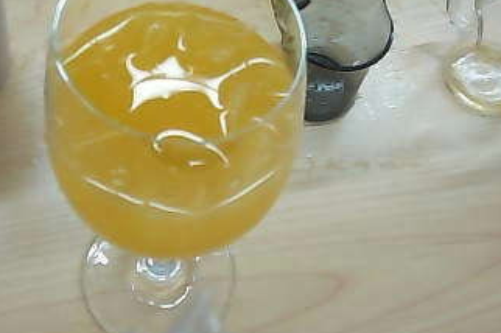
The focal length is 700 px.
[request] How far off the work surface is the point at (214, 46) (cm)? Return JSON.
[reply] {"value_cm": 17.3}
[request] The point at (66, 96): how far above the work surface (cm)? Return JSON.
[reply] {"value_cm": 18.1}
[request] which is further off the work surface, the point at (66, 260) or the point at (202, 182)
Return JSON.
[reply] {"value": "point at (202, 182)"}
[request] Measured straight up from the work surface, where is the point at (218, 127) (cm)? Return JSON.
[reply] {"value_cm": 17.0}
